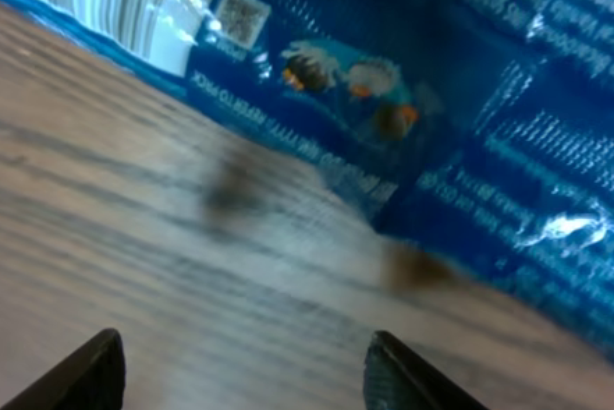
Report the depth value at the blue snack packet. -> 8.1 centimetres.
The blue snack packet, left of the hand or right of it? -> Right.
